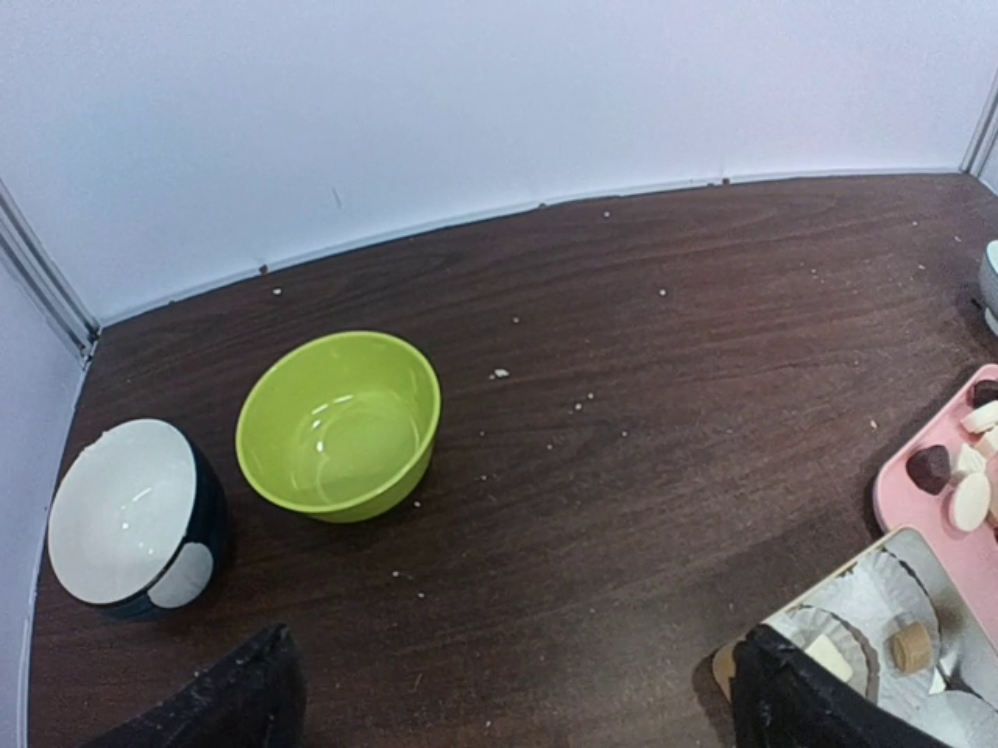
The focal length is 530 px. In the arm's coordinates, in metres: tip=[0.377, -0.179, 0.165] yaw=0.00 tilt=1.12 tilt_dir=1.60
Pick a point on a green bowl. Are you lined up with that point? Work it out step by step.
Green bowl: at (337, 421)
Where the gripper would land, going straight down: (538, 717)
Gap right in the image: about -0.117 m
Gap up in the image: about 0.162 m
Image right, in the arm's axes = (cos(yaw), sin(yaw)) = (cos(0.00), sin(0.00)) = (1.000, 0.000)
Image up, in the arm's axes = (-sin(yaw), cos(yaw)) = (0.000, 1.000)
Move = gap right * image right + gap up * image up = -0.117 * (1.000, 0.000) + 0.162 * (0.000, 1.000) = (-0.117, 0.162) m
New position = tip + move = (0.377, -0.179) + (-0.117, 0.162) = (0.260, -0.017) m
Length of the move = sqrt((-0.117)^2 + 0.162^2) = 0.200 m
Lined up (within 0.02 m)? 0.200 >= 0.02, so no
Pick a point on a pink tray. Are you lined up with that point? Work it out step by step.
Pink tray: at (947, 541)
Where the gripper would land, going straight down: (538, 717)
Gap right in the image: about 0.251 m
Gap up in the image: about 0.062 m
Image right, in the arm's axes = (cos(yaw), sin(yaw)) = (cos(0.00), sin(0.00)) = (1.000, 0.000)
Image up, in the arm's axes = (-sin(yaw), cos(yaw)) = (0.000, 1.000)
Move = gap right * image right + gap up * image up = 0.251 * (1.000, 0.000) + 0.062 * (0.000, 1.000) = (0.251, 0.062) m
New position = tip + move = (0.377, -0.179) + (0.251, 0.062) = (0.628, -0.117) m
Length of the move = sqrt(0.251^2 + 0.062^2) = 0.259 m
Lined up (within 0.02 m)? 0.259 >= 0.02, so no
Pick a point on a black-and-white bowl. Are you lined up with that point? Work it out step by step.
Black-and-white bowl: at (141, 518)
Where the gripper would land, going straight down: (538, 717)
Gap right in the image: about -0.237 m
Gap up in the image: about 0.086 m
Image right, in the arm's axes = (cos(yaw), sin(yaw)) = (cos(0.00), sin(0.00)) = (1.000, 0.000)
Image up, in the arm's axes = (-sin(yaw), cos(yaw)) = (0.000, 1.000)
Move = gap right * image right + gap up * image up = -0.237 * (1.000, 0.000) + 0.086 * (0.000, 1.000) = (-0.237, 0.086) m
New position = tip + move = (0.377, -0.179) + (-0.237, 0.086) = (0.140, -0.093) m
Length of the move = sqrt((-0.237)^2 + 0.086^2) = 0.252 m
Lined up (within 0.02 m)? 0.252 >= 0.02, so no
